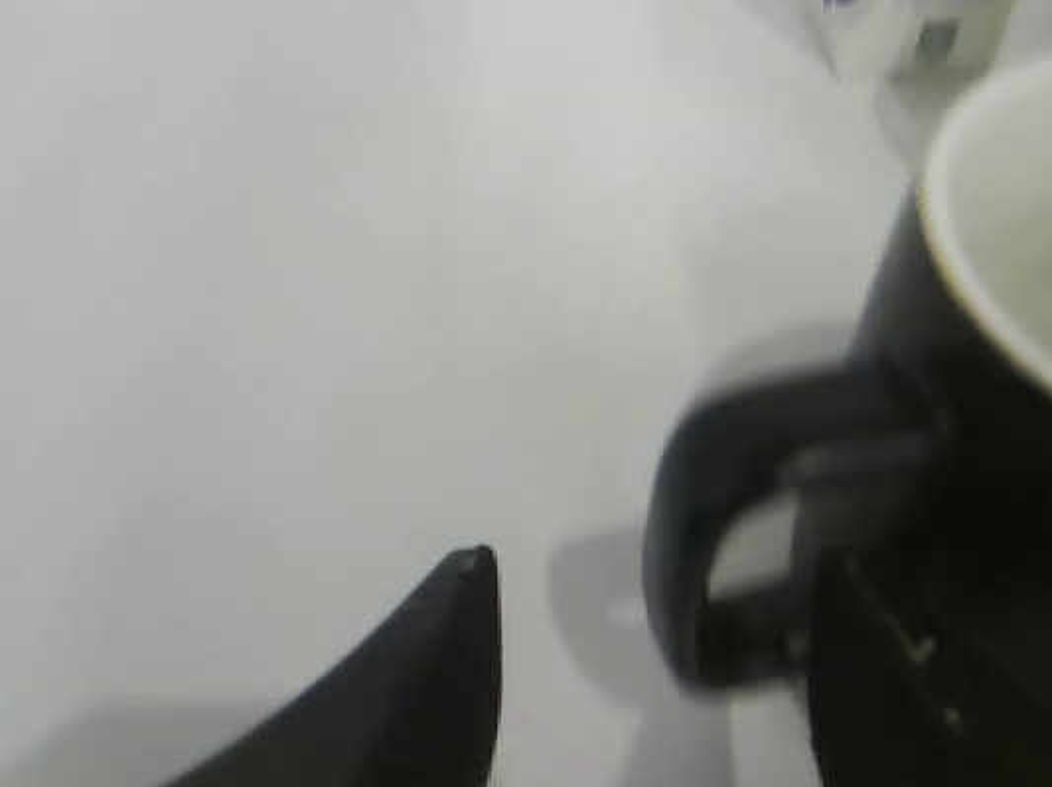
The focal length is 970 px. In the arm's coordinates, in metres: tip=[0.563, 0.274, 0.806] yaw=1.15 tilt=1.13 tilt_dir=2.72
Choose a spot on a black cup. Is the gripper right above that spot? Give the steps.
Black cup: pixel (1023, 470)
Going straight down, the gripper lands at: (654, 646)
Error right in the image ≈ 0.036 m
Error up in the image ≈ 0.003 m
Image right, in the arm's axes = (cos(yaw), sin(yaw)) = (cos(1.15), sin(1.15)) = (0.408, 0.913)
Image up, in the arm's axes = (-sin(yaw), cos(yaw)) = (-0.913, 0.408)
Move = error right × image right + error up × image up = 0.036 × (0.408, 0.913) + 0.003 × (-0.913, 0.408) = (0.012, 0.034) m
Goal = tip + move = (0.563, 0.274) + (0.012, 0.034) = (0.575, 0.308) m
Length of the move = √(0.012² + 0.034²) = 0.036 m
Lined up (within 0.02 m)? 0.036 ≥ 0.02, so no
